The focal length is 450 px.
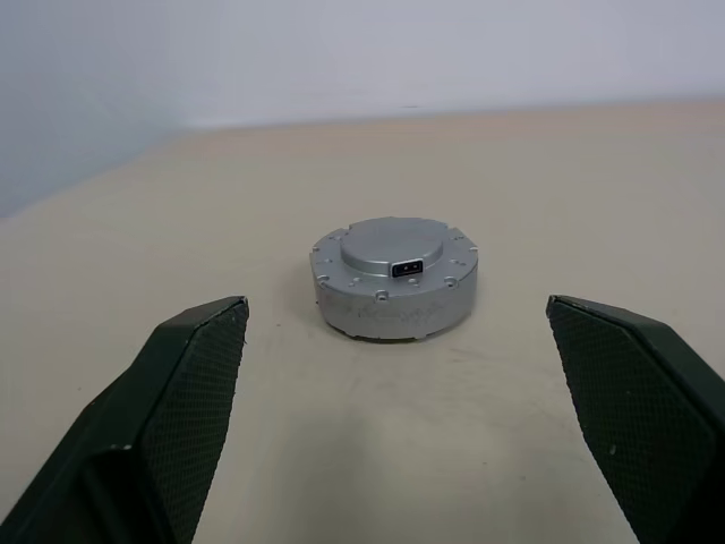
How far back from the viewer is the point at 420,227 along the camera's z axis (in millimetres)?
247

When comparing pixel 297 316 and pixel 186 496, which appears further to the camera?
pixel 297 316

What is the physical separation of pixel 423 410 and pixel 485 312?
0.074 metres

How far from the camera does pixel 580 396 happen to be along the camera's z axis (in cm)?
8.9

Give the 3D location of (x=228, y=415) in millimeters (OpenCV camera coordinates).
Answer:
(-26, 28, 87)

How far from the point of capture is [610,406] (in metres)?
0.078

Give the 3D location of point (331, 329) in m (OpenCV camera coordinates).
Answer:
(-0.016, 0.028, 0.229)

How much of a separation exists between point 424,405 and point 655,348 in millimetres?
120

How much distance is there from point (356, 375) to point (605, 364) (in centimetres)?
13.1

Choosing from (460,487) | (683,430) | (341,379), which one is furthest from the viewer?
(341,379)

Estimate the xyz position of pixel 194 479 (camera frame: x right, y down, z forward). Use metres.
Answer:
(-0.026, 0.032, 0.070)

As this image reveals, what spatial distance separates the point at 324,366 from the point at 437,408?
2.20 inches

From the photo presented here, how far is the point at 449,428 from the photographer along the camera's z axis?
168 mm

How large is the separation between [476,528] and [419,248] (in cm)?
13.1

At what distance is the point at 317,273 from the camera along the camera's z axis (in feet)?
0.742

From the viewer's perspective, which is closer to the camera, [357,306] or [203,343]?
[203,343]

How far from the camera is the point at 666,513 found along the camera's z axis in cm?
6.4

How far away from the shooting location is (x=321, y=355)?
0.211m

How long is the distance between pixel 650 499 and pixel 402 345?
148mm

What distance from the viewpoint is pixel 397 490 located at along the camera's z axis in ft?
0.476

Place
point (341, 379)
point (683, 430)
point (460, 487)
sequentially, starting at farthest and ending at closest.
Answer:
1. point (341, 379)
2. point (460, 487)
3. point (683, 430)

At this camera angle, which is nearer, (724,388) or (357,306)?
(724,388)

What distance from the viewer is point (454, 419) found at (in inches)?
6.76
